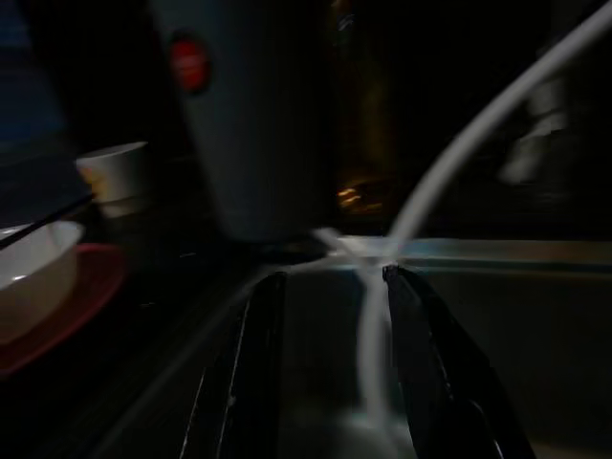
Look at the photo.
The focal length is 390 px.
Compare the depth of the spot at pixel (85, 444) and the spot at pixel (314, 252). Which is farther?
Answer: the spot at pixel (314, 252)
Estimate how far from the lens the spot at pixel (283, 35) is.
Answer: 29.6 centimeters
depth of the spot at pixel (186, 29)
Answer: 29.3 centimeters
Quick one: depth of the spot at pixel (62, 144)?
Answer: 50.8 centimeters
